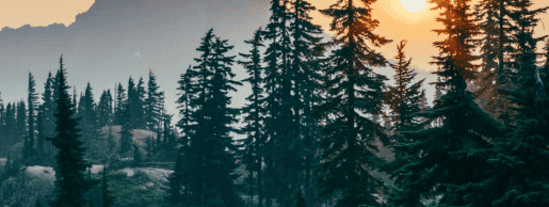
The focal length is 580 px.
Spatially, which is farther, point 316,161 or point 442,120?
point 316,161

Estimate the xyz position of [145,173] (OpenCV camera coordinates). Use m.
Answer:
(-14.95, 8.09, 67.52)

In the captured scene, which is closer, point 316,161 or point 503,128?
point 503,128

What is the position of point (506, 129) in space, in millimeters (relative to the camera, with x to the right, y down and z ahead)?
(5376, 600, 13742)

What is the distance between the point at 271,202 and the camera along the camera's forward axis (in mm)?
53673

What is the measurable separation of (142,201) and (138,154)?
58.1ft

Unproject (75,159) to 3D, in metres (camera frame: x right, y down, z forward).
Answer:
(-8.99, 2.52, 26.16)

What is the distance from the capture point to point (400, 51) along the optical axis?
29.0 m

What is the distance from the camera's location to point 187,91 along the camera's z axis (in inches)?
2569

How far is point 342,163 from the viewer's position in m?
29.4

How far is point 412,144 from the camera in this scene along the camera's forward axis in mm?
14330

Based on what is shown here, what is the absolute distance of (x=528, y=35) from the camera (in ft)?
78.6

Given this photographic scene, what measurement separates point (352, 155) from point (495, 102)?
23.2 feet

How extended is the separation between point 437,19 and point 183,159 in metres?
44.7

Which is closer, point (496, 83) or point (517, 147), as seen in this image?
point (517, 147)

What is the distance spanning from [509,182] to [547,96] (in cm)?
195

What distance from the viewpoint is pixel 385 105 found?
2889cm

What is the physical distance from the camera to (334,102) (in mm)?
28870

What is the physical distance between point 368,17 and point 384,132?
5747 millimetres

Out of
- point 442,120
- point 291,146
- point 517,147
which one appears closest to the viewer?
point 517,147

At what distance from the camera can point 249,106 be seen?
52033 mm

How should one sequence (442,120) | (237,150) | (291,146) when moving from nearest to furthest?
(442,120), (291,146), (237,150)

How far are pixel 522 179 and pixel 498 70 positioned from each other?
19653 mm
